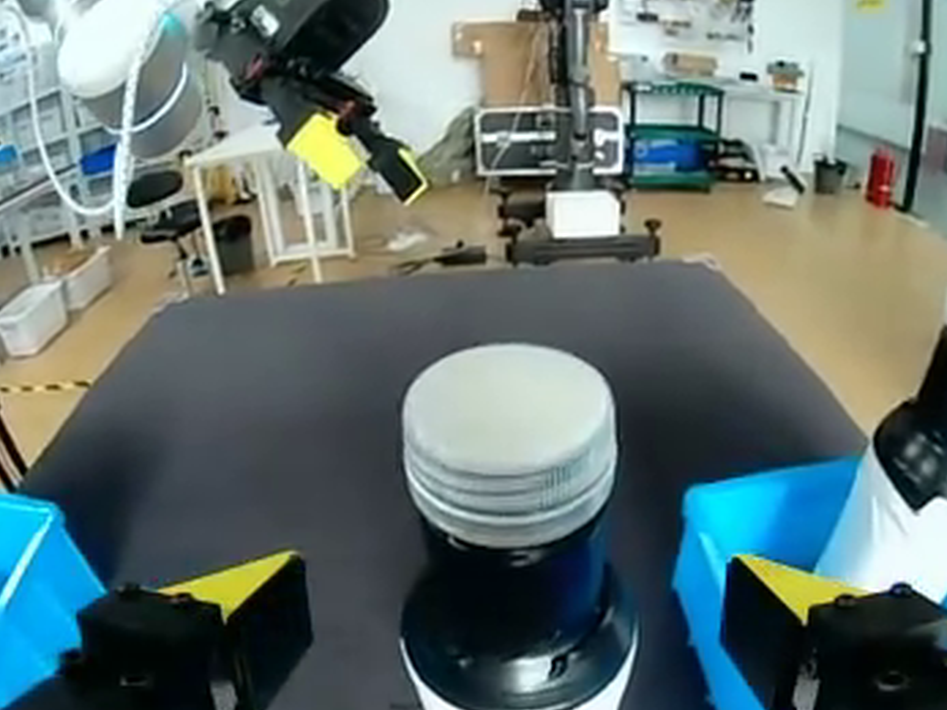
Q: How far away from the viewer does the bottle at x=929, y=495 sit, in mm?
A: 160 millimeters.
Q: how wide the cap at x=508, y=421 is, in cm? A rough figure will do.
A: 4 centimeters.
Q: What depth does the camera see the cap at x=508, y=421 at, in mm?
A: 99 millimeters.
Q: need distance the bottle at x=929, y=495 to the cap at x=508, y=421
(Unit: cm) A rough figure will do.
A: 15 centimeters.
